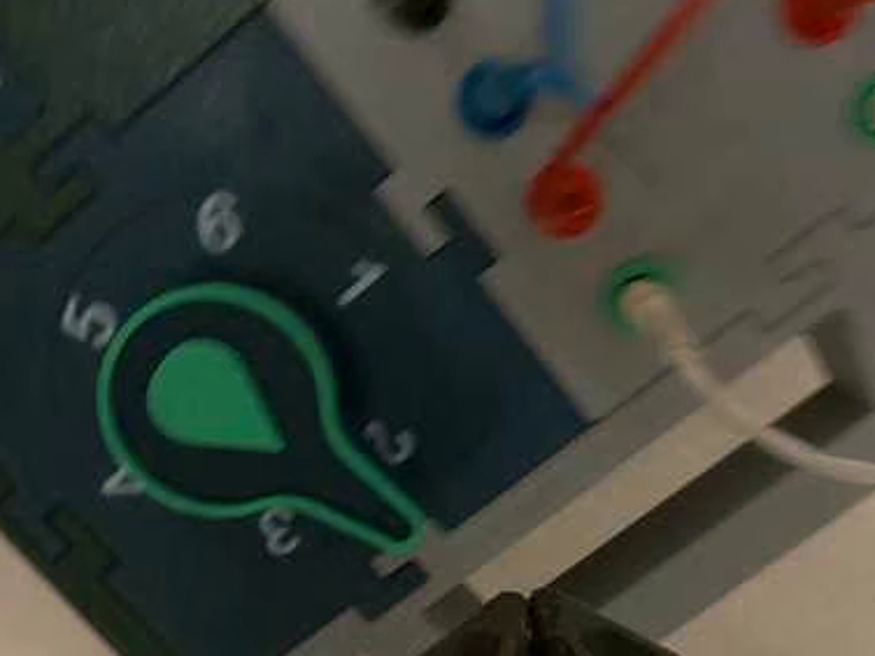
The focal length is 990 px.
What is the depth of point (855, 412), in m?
0.198
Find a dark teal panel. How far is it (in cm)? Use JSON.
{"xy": [415, 340], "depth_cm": 19.2}
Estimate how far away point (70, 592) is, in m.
0.206
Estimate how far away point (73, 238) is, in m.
0.187
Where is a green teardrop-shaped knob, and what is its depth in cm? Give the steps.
Position in the image: (212, 396)
Edge pixels: (177, 348), (227, 448)
Apparent size = √((227 - 177)² + (448 - 348)²) = 112 px
Real size ≈ 1.9 cm
Depth = focal length · real size / apparent size = 990 · 1.9 / 112 = 16.8 cm
